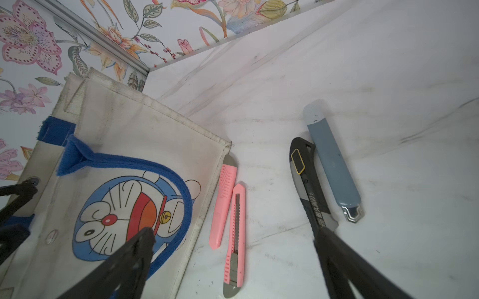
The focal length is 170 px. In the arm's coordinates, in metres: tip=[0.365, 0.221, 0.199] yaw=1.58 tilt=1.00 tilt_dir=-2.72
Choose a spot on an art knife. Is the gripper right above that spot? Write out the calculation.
Art knife: pixel (341, 183)
Going straight down, the gripper lands at: (303, 229)
Gap right in the image ≈ 0.059 m
Gap up in the image ≈ 0.053 m
Image right, in the arm's axes = (cos(yaw), sin(yaw)) = (cos(1.58), sin(1.58)) = (-0.009, 1.000)
Image up, in the arm's axes = (-sin(yaw), cos(yaw)) = (-1.000, -0.009)
Move = gap right · image right + gap up · image up = 0.059 · (-0.009, 1.000) + 0.053 · (-1.000, -0.009) = (-0.054, 0.059) m
Goal = tip + move = (0.365, 0.221) + (-0.054, 0.059) = (0.311, 0.280) m
Distance to move = √((-0.054)² + 0.059²) = 0.080 m
Lined up (within 0.02 m)? 0.080 ≥ 0.02, so no
